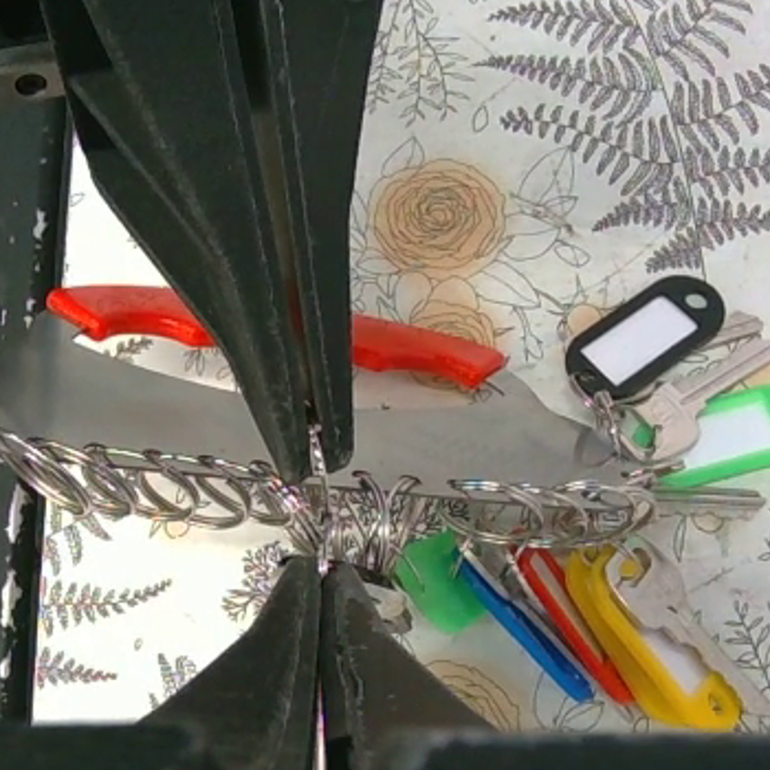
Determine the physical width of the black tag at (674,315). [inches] 0.9 in
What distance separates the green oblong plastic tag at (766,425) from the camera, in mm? 221 mm
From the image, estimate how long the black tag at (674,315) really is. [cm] 4.7 cm
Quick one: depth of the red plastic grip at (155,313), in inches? 8.5 in
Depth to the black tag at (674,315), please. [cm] 23.3 cm
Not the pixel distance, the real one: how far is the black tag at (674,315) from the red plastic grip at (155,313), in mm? 138 mm
